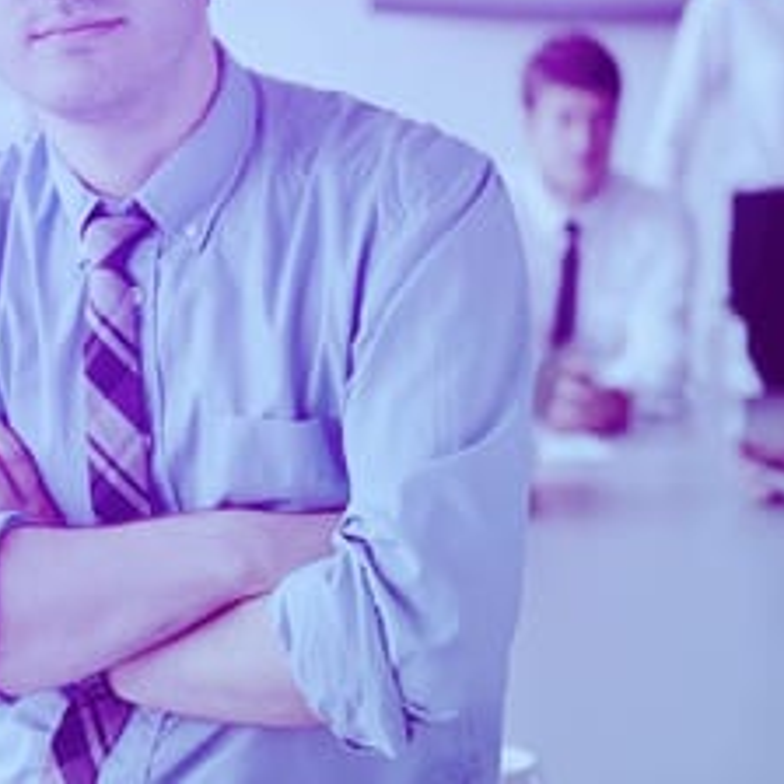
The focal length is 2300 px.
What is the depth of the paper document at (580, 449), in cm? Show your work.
Opposite edges: (535, 447), (615, 447)
True span ≈ 12.1 cm
Span in pixels = 615 − 535 = 80 px
Distance = focal length × true span ÷ span in pixels = 2300 × 12.1 ÷ 80 = 347.9 cm
